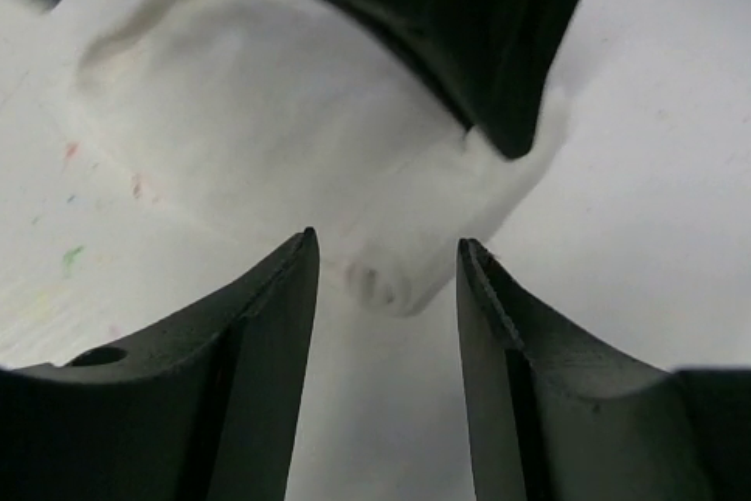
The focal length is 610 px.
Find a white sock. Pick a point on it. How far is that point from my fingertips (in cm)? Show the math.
Where the fingertips would meet: pixel (386, 250), depth: about 14.9 cm
White sock: pixel (227, 112), depth: about 23.0 cm
Forward = object depth - fingertip depth = 23.0 - 14.9 = 8.1 cm
Right of the fingertips: about -6.3 cm
Down from the fingertips: about -4.2 cm
Total distance = sqrt(forward^2 + right^2 + down^2) = sqrt(8.1^2 + (-6.3)^2 + (-4.2)^2) = 11.1 cm
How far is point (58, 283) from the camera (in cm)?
19.6
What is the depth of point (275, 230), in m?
0.216
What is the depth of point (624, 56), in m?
0.277
